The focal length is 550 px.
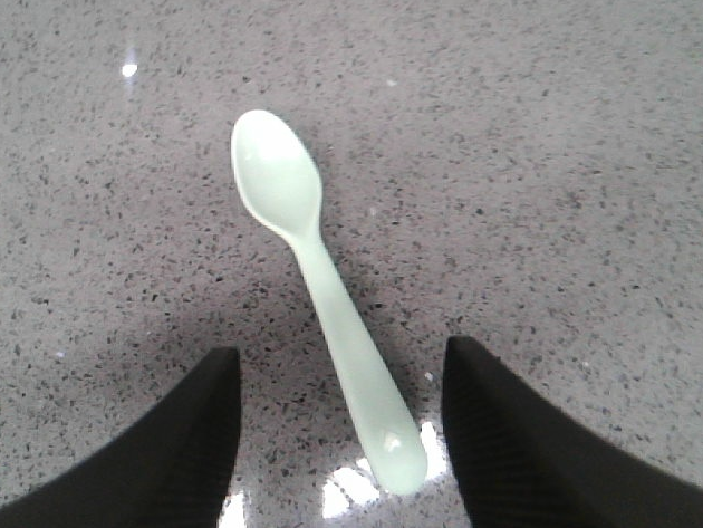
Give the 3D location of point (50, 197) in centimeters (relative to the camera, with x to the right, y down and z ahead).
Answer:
(-12.8, -2.9, 23.5)

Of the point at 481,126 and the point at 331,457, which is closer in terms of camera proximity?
the point at 331,457

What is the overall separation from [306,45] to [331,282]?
11.6cm

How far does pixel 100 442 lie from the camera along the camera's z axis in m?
0.220

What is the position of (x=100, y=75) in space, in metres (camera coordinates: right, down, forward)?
(-0.113, -0.085, 0.246)

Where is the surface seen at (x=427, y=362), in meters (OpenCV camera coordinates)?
(0.032, 0.042, 0.238)

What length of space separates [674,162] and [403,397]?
0.559 feet

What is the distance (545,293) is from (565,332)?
19mm

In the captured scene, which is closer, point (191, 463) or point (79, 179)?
point (191, 463)

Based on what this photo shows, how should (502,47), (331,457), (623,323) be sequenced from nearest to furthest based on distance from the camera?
1. (331,457)
2. (623,323)
3. (502,47)

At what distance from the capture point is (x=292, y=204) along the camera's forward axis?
0.233 m

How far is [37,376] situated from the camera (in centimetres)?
22.1

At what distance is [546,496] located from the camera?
2.85 inches

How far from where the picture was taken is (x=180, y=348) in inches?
9.00

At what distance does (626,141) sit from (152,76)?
0.733ft

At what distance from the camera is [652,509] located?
0.211 ft

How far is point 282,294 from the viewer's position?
23.7cm

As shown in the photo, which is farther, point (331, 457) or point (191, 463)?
point (331, 457)

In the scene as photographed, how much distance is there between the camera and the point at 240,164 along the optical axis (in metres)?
0.236

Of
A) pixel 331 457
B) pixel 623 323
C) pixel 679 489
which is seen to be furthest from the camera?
pixel 623 323

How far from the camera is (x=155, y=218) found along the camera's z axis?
23.7cm

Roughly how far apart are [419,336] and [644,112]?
6.16 inches

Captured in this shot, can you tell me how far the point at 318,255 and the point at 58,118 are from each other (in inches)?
5.15
